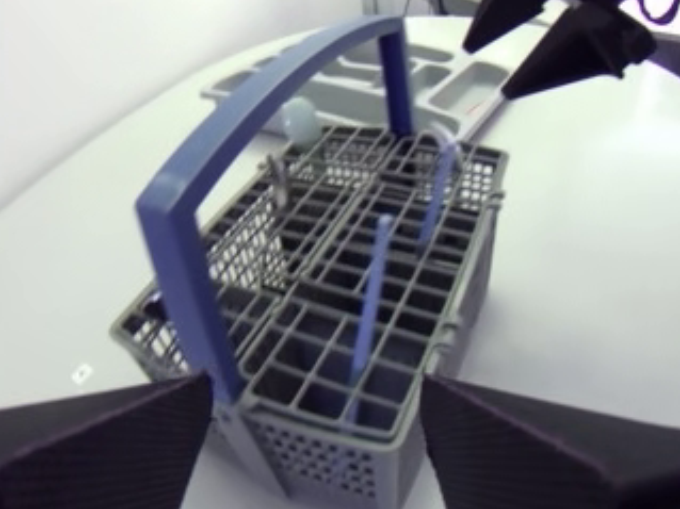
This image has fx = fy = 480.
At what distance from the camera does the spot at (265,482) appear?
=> Depth: 24.9 cm.
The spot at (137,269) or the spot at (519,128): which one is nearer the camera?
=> Looks like the spot at (137,269).
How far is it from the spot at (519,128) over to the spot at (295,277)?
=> Around 44.6 cm, point to point.
